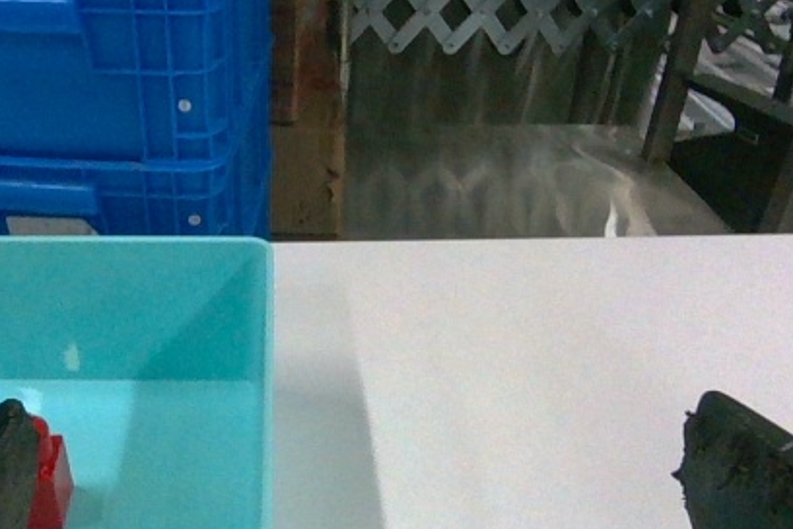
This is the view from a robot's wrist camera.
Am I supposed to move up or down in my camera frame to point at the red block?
down
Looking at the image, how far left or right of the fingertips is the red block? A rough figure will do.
left 5 inches
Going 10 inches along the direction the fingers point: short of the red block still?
no
